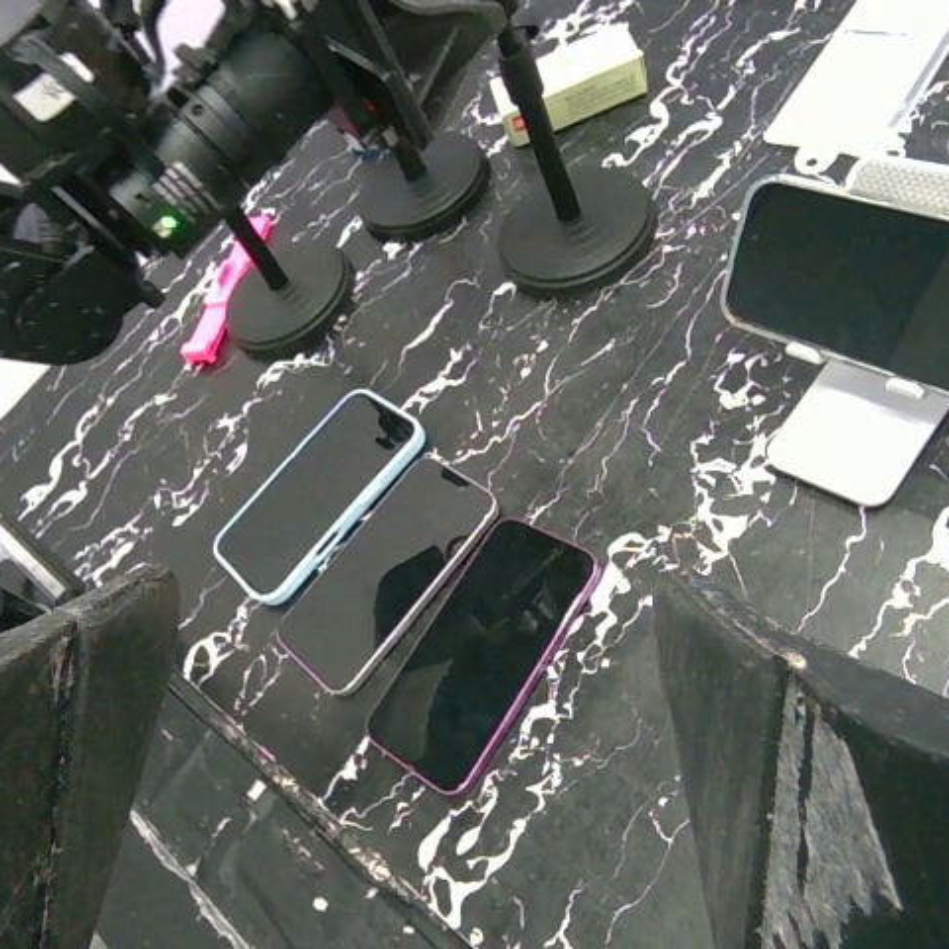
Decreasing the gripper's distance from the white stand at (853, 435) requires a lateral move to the right.
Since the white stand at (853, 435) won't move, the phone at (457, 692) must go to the right in the image to meet it.
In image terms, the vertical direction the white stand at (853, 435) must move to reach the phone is down.
